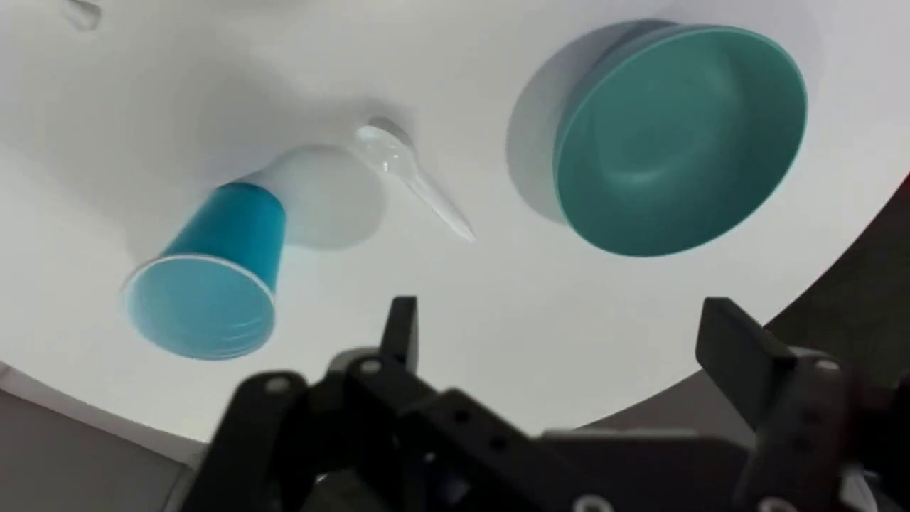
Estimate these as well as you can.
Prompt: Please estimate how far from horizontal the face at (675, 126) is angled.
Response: around 2°

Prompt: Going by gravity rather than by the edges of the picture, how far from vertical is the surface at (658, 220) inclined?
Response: around 21°

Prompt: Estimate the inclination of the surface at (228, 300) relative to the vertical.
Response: around 78°

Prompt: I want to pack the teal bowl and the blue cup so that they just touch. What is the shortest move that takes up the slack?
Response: around 8 inches

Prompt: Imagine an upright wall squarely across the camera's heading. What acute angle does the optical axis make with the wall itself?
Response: around 38°

